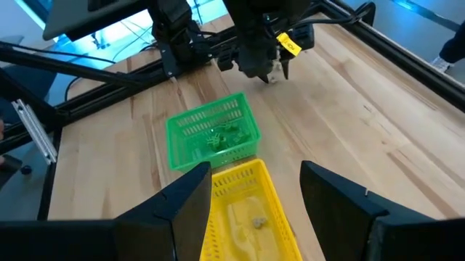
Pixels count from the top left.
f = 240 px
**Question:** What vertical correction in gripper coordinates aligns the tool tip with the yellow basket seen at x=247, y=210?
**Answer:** 18.2cm down.

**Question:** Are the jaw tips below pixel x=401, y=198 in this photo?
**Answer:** No.

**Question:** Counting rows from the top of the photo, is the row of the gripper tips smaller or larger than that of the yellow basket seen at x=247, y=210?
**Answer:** Smaller.

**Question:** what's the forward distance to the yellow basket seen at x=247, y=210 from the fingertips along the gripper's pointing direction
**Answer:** 19.3cm.

